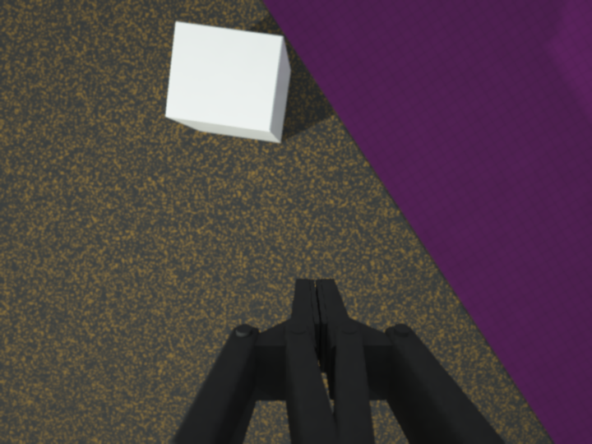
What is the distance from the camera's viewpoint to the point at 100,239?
32.4 centimetres

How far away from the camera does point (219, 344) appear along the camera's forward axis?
1.080 feet

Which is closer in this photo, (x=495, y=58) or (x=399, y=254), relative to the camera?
(x=399, y=254)

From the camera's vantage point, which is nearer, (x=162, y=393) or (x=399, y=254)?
(x=399, y=254)

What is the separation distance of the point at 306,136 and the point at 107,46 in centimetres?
16.5

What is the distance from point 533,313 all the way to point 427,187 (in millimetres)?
502

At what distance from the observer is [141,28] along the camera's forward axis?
30.5cm

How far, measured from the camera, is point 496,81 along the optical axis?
1161 mm

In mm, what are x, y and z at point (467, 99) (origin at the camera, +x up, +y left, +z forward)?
(354, -494, 1169)

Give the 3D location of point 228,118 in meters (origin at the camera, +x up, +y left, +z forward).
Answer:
(0.060, 0.039, 0.236)

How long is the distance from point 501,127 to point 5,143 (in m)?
1.206

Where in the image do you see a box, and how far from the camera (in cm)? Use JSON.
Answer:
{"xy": [228, 81], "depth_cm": 23.3}

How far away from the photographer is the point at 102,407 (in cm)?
34.0

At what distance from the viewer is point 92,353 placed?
33.5 centimetres

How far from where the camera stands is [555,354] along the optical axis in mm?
1238

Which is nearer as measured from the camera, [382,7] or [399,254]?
[399,254]

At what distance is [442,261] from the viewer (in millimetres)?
1222

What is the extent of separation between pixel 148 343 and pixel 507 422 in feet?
0.974
